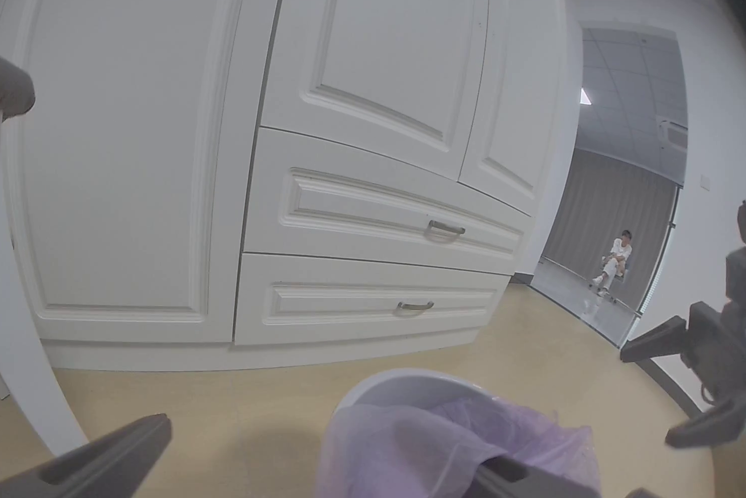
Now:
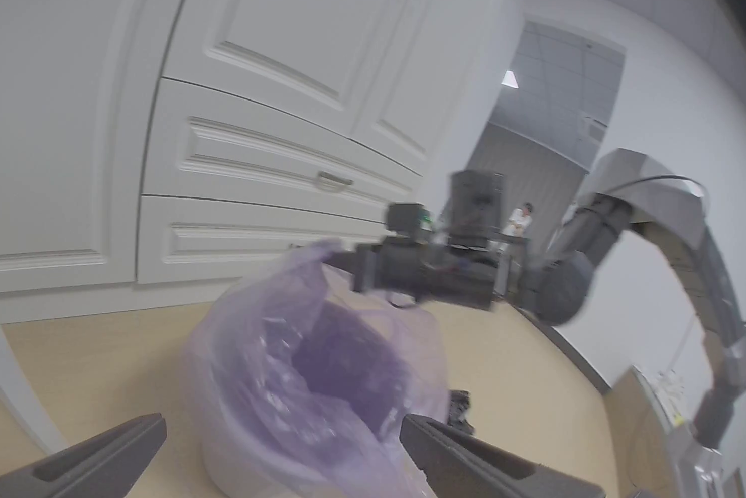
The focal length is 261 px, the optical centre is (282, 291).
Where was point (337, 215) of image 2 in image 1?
[448, 268]
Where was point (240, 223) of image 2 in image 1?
[347, 282]
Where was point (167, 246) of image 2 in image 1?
[268, 307]
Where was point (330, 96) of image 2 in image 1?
[434, 137]
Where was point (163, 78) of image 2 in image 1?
[261, 127]
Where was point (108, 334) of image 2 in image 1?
[199, 395]
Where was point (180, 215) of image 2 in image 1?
[284, 274]
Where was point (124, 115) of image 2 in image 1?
[223, 168]
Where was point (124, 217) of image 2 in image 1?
[223, 275]
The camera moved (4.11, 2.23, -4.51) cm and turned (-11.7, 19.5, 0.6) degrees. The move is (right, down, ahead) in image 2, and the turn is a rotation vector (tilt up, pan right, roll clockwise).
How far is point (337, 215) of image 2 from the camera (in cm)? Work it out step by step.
Same point in image 1: (448, 268)
Lens distortion: too large to triangulate
Depth ≈ 65.3 cm
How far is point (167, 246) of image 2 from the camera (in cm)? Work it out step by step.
Same point in image 1: (268, 307)
Lens distortion: small
Without the rotation = (268, 307) rotated by (11.7, -19.5, -0.6) degrees = (173, 253)
Parallax in y = 253 - 246 = 7 px, too small to triangulate
Depth ≈ 46.8 cm
